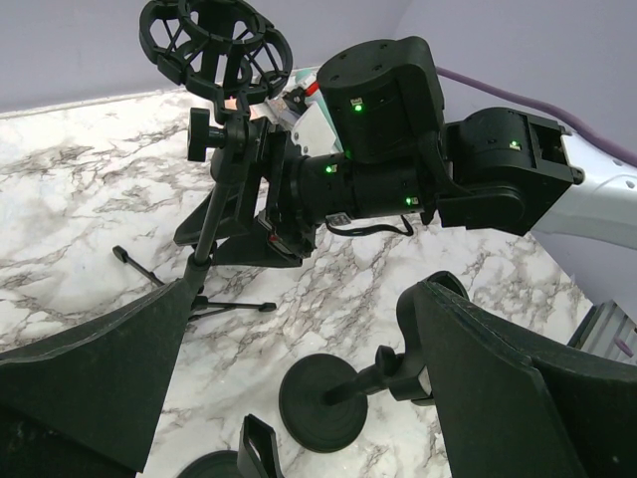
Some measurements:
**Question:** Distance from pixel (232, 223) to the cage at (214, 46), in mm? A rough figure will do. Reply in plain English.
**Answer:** Between the cage at (214, 46) and pixel (232, 223), the distance is 120 mm.

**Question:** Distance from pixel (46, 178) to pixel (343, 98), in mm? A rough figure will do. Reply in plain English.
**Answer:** Between pixel (343, 98) and pixel (46, 178), the distance is 417 mm.

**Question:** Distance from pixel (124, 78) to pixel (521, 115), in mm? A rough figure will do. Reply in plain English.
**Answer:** Between pixel (521, 115) and pixel (124, 78), the distance is 537 mm.

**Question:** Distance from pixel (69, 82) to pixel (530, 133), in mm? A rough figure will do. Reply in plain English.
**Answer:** Between pixel (530, 133) and pixel (69, 82), the distance is 559 mm.

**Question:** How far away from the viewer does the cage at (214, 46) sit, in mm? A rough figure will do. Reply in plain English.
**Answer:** As far as I can tell, the cage at (214, 46) is 225 mm from the camera.

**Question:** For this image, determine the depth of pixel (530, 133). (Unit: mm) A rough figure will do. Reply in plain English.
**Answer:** The estimated depth of pixel (530, 133) from the camera is 256 mm.

